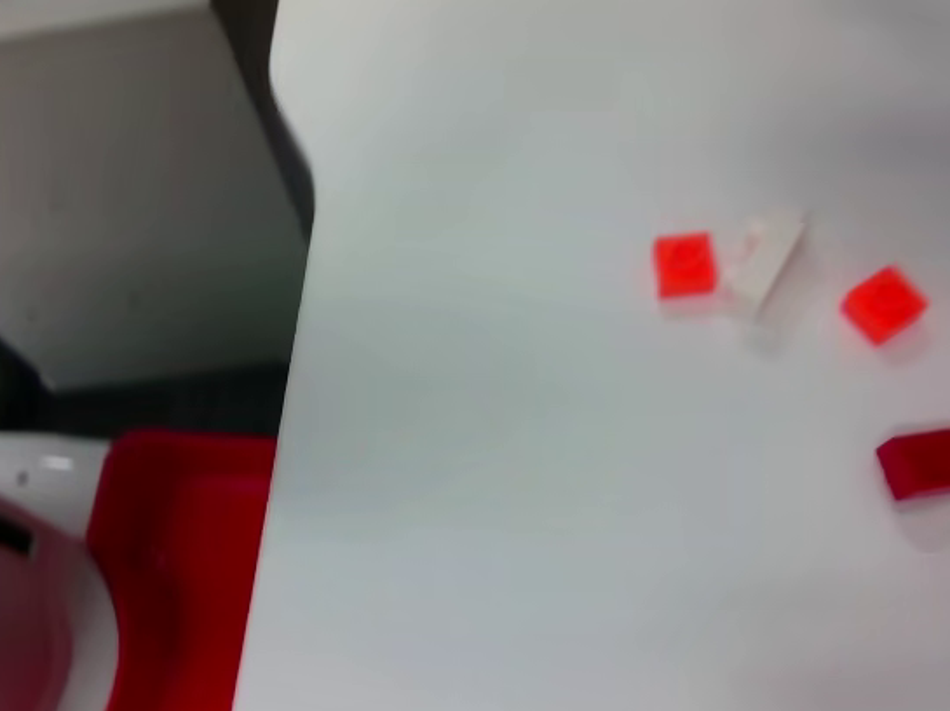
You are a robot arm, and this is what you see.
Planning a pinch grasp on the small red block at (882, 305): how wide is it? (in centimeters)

1.8

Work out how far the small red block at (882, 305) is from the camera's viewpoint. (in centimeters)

29.3

